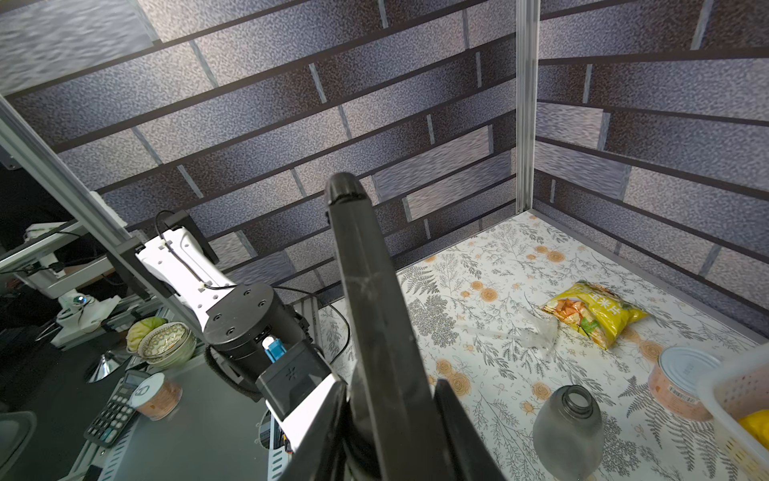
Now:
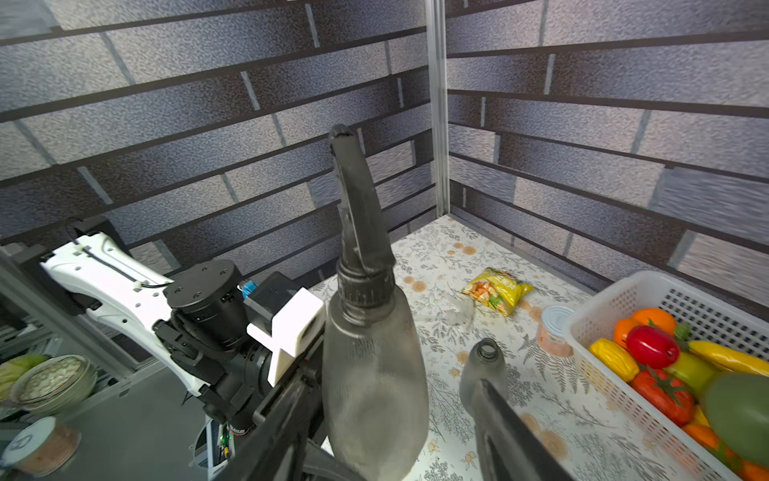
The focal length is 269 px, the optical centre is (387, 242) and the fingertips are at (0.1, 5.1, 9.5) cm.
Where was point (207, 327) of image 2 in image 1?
[241, 363]
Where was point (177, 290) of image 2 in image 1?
[216, 317]
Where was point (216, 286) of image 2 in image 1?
[251, 323]
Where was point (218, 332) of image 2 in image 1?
[253, 367]
